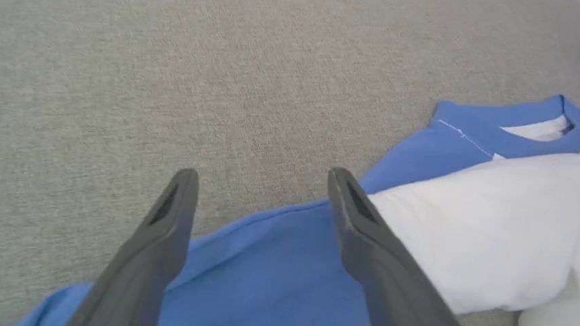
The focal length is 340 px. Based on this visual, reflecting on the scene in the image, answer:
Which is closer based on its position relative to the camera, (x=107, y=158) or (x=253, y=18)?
(x=107, y=158)

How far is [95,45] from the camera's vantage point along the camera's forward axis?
0.640ft

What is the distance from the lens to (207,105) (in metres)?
0.196

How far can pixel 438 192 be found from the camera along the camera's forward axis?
17.1 cm

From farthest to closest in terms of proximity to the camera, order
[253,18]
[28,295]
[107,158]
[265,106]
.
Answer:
[253,18]
[265,106]
[107,158]
[28,295]

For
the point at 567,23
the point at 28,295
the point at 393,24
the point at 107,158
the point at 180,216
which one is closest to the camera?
the point at 180,216

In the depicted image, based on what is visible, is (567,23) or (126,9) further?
(567,23)

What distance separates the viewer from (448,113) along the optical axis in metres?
0.234

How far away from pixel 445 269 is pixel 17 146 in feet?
0.681

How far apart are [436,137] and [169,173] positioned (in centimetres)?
16.6

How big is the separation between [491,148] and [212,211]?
7.29 inches

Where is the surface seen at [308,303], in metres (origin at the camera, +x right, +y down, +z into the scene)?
(0.008, 0.063, 0.159)

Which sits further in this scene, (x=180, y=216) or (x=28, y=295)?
(x=28, y=295)

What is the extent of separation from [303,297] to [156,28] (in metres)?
0.186

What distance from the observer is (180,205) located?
0.088m

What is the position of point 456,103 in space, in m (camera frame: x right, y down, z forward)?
(0.126, -0.045, 0.258)

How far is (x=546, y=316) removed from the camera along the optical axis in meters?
0.188

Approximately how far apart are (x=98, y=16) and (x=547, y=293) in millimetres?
291

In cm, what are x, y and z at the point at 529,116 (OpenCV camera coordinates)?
(18.9, -3.7, 26.7)

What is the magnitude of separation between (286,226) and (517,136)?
184 millimetres

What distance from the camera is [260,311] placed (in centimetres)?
15.3

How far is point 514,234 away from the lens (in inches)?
6.37

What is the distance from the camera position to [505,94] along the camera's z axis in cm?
28.3
